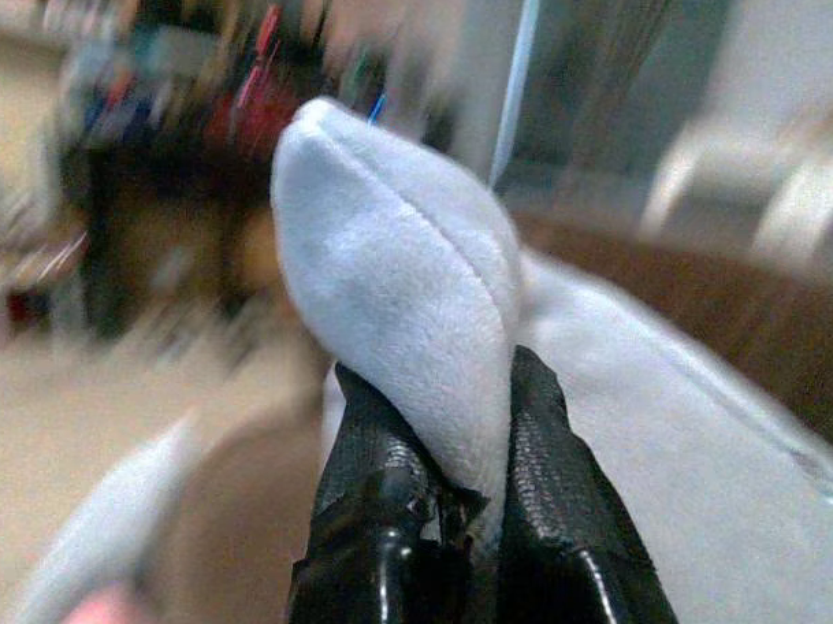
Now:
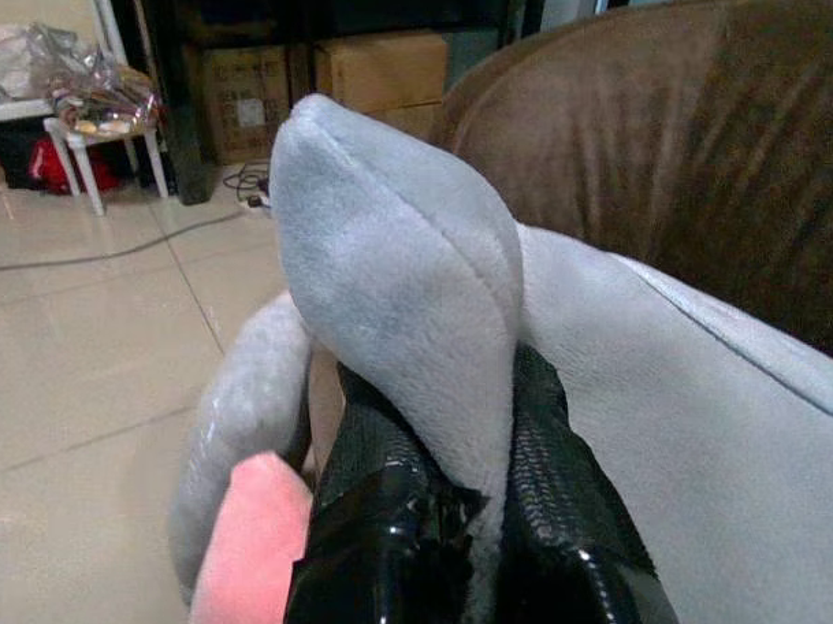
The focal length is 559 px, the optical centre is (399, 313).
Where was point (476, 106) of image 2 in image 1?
hidden
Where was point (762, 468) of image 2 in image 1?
hidden
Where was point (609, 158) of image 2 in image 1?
hidden
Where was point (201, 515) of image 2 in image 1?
out of view
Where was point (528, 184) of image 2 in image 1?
hidden
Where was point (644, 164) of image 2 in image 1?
hidden
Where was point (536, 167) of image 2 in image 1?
hidden
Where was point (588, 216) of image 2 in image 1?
hidden
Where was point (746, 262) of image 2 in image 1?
hidden
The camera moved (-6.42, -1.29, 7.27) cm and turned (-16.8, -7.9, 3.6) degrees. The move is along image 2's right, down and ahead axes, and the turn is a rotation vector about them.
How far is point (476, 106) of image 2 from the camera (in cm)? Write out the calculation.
Match in image 1: hidden, so can't triangulate
Depth ≈ 68.8 cm
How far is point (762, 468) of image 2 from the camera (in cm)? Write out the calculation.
Match in image 1: hidden, so can't triangulate
Depth ≈ 10.3 cm
